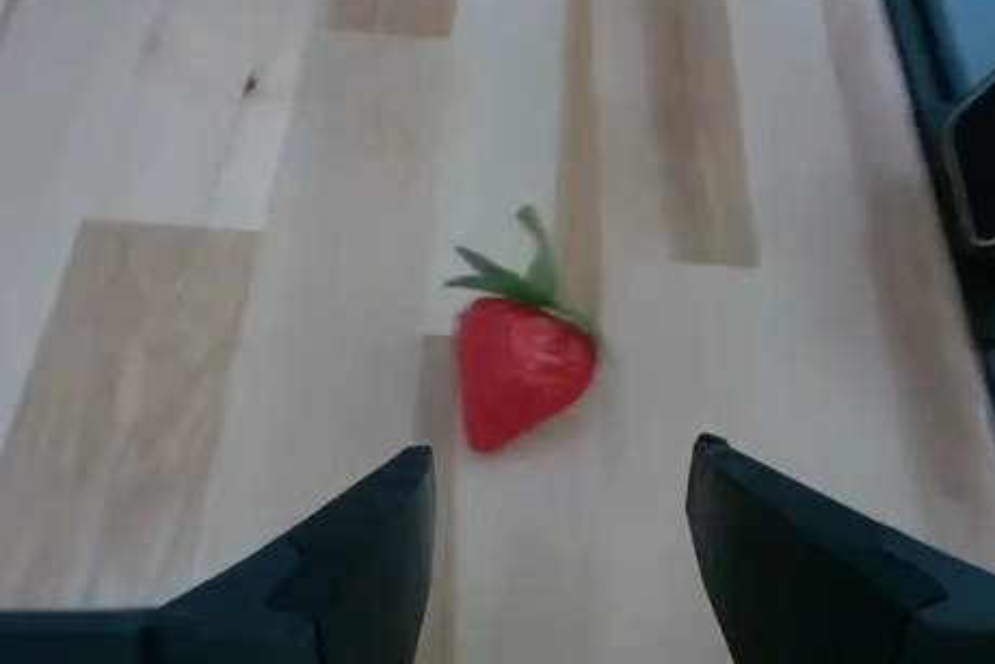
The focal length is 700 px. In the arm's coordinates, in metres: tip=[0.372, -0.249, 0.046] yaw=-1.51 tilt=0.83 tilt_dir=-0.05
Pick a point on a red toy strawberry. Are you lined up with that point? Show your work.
Red toy strawberry: pixel (524, 340)
Going straight down, the gripper lands at: (513, 539)
Offset right in the picture ≈ -0.001 m
Offset up in the picture ≈ 0.034 m
Picture right, in the arm's axes = (cos(yaw), sin(yaw)) = (cos(-1.51), sin(-1.51)) = (0.061, -0.998)
Picture up, in the arm's axes = (-sin(yaw), cos(yaw)) = (0.998, 0.061)
Move = offset right × picture right + offset up × picture up = -0.001 × (0.061, -0.998) + 0.034 × (0.998, 0.061) = (0.034, 0.003) m
Target = tip + move = (0.372, -0.249) + (0.034, 0.003) = (0.406, -0.246) m
Distance to move = √(0.034² + 0.003²) = 0.034 m
Lined up (within 0.02 m)? 0.034 ≥ 0.02, so no
